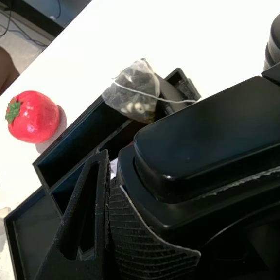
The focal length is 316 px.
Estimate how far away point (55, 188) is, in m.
0.335
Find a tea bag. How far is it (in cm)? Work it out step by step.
Location: (134, 92)
Endpoints: (118, 74), (155, 111)
Apparent size = √((155 - 118)² + (111 - 74)²) = 52 px
Real size ≈ 4.4 cm
Depth = focal length × real size / apparent size = 316 × 4.4 / 52 = 26.7 cm
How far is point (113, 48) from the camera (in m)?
0.421
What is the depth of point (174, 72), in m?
0.334
